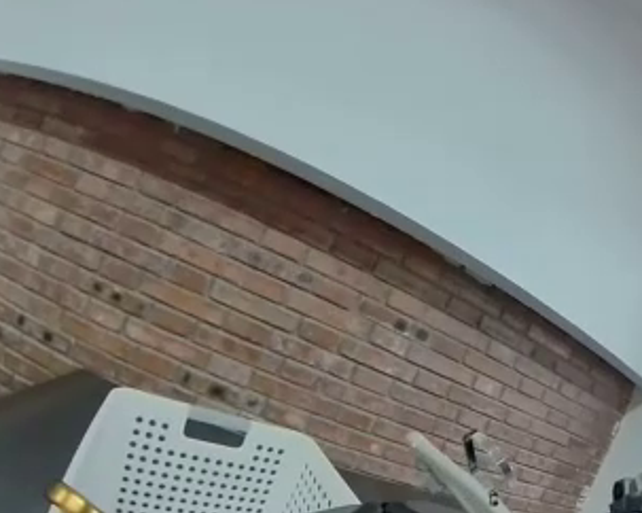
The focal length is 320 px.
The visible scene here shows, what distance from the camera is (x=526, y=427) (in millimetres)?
830

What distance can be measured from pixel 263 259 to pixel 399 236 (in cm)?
37.0

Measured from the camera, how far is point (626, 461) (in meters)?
0.741

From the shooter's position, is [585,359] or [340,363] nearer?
[340,363]

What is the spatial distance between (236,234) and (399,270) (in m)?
0.442

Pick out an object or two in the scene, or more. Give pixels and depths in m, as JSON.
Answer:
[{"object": "basket", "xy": [198, 467], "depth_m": 0.335}]

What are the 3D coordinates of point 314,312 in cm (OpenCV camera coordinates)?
(-1.9, 14.5, 83.4)

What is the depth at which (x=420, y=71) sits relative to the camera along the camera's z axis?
81.1cm

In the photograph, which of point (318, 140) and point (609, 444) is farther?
point (609, 444)

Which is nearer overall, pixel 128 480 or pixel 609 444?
pixel 128 480

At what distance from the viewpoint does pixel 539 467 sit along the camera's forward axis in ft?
2.650

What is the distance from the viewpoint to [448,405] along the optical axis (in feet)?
2.691

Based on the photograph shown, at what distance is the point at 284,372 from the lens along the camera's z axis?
0.802m

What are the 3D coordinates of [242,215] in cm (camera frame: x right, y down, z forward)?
(-20.2, -11.0, 85.8)

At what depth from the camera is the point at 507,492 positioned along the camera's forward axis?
0.784 m

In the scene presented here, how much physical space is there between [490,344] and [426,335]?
222mm

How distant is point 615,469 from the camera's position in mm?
760

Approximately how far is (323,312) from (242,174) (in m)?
0.420
